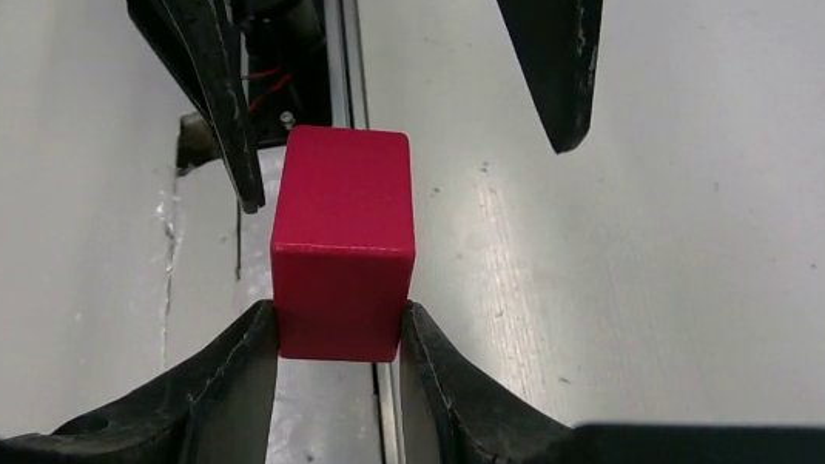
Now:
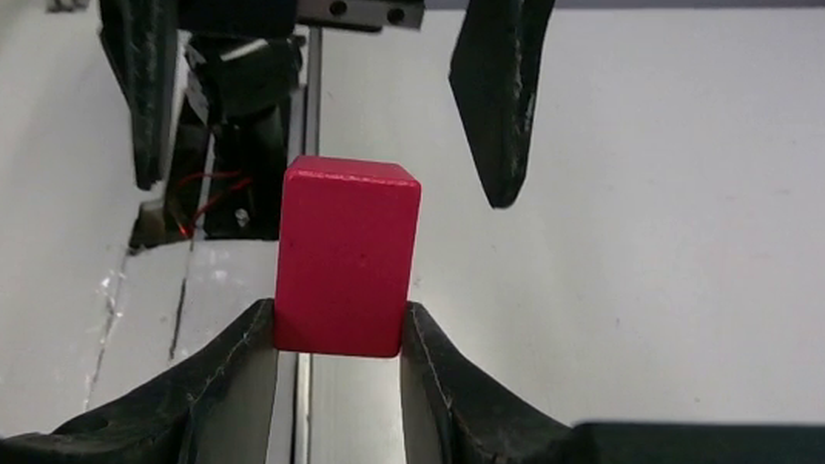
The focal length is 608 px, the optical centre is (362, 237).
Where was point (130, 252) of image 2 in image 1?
[179, 172]
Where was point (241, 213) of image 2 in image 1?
[286, 116]
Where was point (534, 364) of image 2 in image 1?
[621, 246]
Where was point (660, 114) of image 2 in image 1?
out of view
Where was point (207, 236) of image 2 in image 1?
[254, 146]
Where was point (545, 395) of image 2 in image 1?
[635, 279]
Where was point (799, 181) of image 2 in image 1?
out of view
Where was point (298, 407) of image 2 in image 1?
hidden
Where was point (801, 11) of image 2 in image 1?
out of view
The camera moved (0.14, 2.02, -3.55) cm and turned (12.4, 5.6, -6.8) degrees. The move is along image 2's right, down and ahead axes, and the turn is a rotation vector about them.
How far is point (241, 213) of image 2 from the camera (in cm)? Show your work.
Match in image 1: (286, 116)
Lens distortion: small
Without the rotation = (286, 116) rotated by (-12.4, -5.6, 6.8) degrees = (234, 236)
Disparity in y = 236 − 213 = 23 px
Pixels from centre = 236 − 237 = -1 px
Depth = (focal length × move down − pixels from centre × move ahead) / disparity = (608 × 2.02 − (-1) × (-3.55)) / 23 = (1228.16 − 3.55) / 23 = 1224.61 / 23 = 53.2 cm
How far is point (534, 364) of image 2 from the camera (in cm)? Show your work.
Match in image 1: (621, 246)
Lens distortion: small
Without the rotation = (621, 246) rotated by (-12.4, -5.6, 6.8) degrees = (550, 405)
Disparity in y = 405 − 364 = 41 px
Pixels from centre = 405 − 237 = 168 px
Depth = (focal length × move down − pixels from centre × move ahead) / disparity = (608 × 2.02 − 168 × (-3.55)) / 41 = (1228.16 − (-596.4)) / 41 = 1824.56 / 41 = 44.5 cm
